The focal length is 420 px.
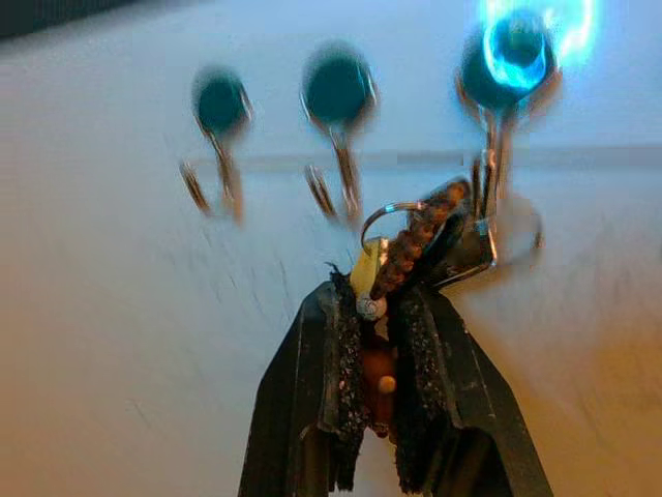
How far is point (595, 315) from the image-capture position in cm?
9.6

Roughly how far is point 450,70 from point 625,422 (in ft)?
0.300

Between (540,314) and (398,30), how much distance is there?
3.02 inches

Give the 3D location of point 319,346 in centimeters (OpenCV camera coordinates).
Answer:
(-0.2, 1.9, 7.9)

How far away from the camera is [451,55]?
0.320ft

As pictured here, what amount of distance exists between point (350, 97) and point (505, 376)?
83 mm

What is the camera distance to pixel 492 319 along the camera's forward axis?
10.4 centimetres

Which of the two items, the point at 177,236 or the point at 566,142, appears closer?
the point at 566,142

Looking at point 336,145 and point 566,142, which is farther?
point 336,145

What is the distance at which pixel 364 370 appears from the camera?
0.088 metres

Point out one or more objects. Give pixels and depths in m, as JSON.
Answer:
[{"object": "hook", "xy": [495, 155], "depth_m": 0.097}]

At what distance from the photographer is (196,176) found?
5.57 inches

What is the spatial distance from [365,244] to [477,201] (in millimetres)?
28

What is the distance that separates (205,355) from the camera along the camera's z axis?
0.510 ft

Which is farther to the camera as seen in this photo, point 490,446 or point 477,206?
point 477,206

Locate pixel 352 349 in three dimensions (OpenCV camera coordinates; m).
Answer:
(0.004, 0.020, 0.080)

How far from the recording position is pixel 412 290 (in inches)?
3.70

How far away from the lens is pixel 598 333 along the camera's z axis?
9.6 centimetres
